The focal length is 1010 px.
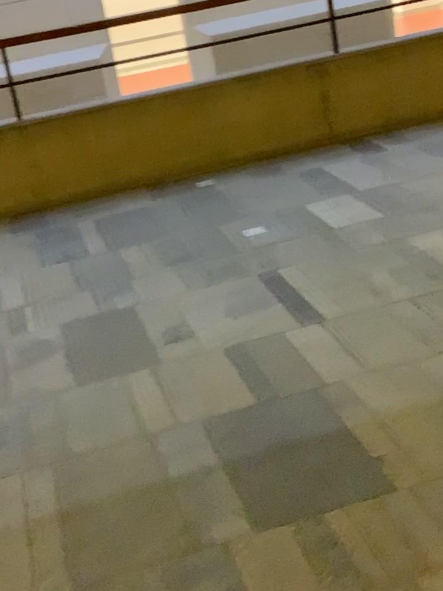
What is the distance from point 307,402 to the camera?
292 cm

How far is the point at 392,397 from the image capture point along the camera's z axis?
2849mm

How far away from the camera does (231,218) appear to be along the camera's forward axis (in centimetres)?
473

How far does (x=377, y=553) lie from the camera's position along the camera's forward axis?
222cm

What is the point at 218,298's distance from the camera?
3.77 meters

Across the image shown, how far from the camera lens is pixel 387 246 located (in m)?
3.97

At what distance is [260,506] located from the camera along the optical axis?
97.3 inches

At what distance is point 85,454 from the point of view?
286 centimetres

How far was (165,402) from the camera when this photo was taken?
10.1ft

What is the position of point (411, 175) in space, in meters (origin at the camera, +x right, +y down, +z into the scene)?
(0.93, -0.58, 4.89)

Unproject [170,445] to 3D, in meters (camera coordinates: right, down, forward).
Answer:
(-0.14, 0.42, 2.83)
